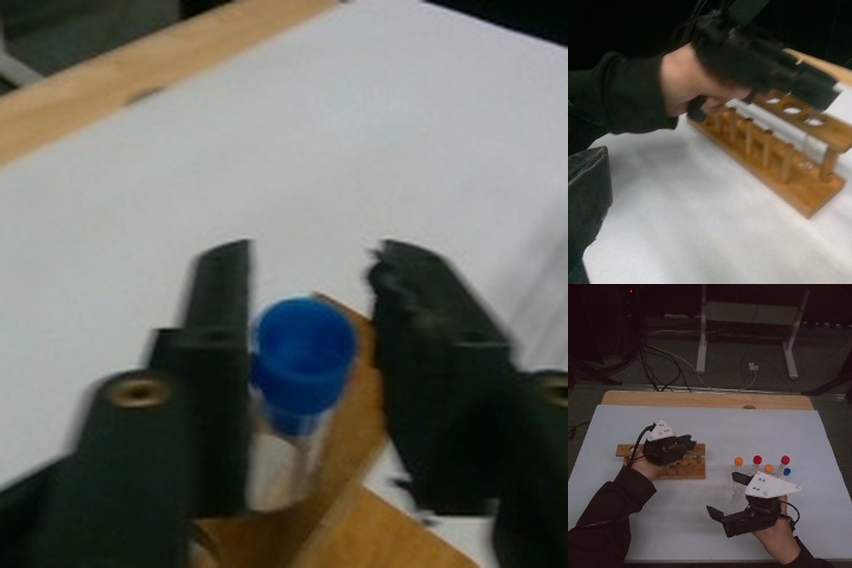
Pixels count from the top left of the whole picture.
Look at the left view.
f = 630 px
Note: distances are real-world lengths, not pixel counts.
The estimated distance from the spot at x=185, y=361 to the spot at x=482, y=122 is 0.362m.
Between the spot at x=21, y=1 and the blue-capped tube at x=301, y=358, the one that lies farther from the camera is the spot at x=21, y=1.
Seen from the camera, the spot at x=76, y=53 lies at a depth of 1.737m.
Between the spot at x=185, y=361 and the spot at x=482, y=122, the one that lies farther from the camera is the spot at x=482, y=122.
